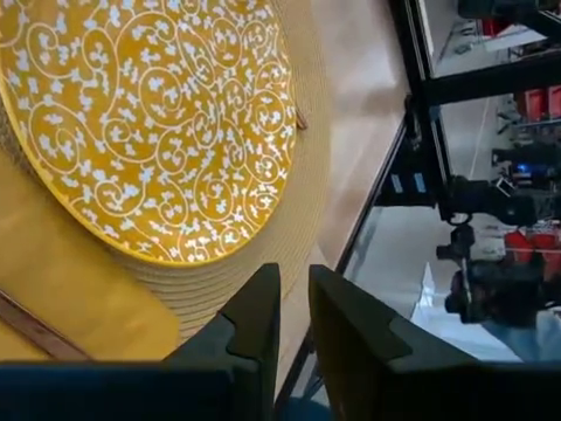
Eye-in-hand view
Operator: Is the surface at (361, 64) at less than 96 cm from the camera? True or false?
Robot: true
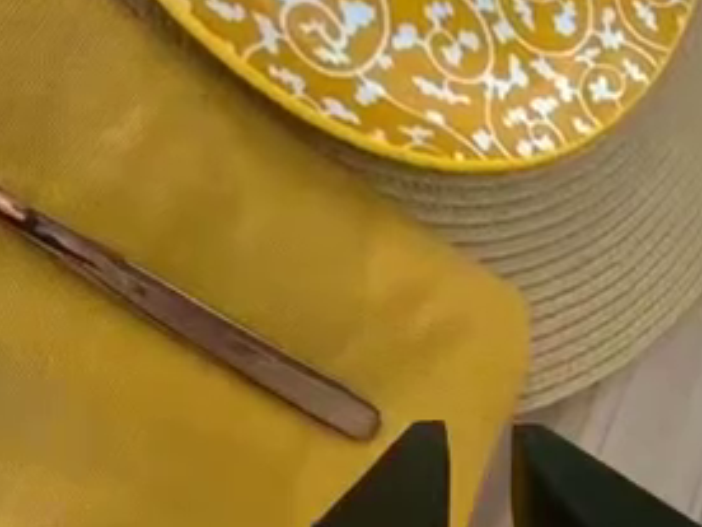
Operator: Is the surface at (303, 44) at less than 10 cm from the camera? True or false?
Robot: false
